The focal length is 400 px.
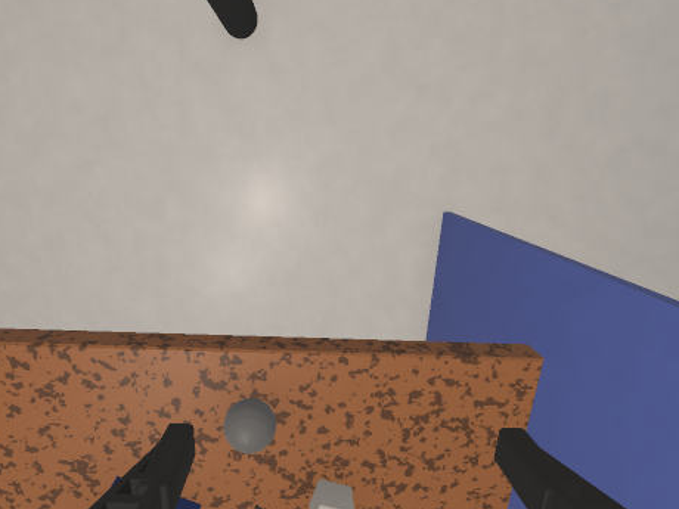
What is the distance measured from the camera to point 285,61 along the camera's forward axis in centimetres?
107.7

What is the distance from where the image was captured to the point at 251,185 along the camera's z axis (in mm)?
1141

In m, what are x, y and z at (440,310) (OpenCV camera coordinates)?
(0.284, 0.167, 1.182)

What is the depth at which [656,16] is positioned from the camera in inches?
44.83

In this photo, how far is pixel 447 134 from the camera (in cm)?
115.9

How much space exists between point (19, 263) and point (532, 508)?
57.28 inches

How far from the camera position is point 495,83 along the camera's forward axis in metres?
1.14

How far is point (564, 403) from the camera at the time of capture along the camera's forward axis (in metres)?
0.62

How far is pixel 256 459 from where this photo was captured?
0.34 meters

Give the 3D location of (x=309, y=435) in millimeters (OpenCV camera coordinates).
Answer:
(-29, 162, 340)

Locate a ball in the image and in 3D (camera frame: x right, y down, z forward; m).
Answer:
(250, 425), at (-0.070, 0.131, 0.289)

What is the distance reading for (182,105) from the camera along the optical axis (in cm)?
107.6
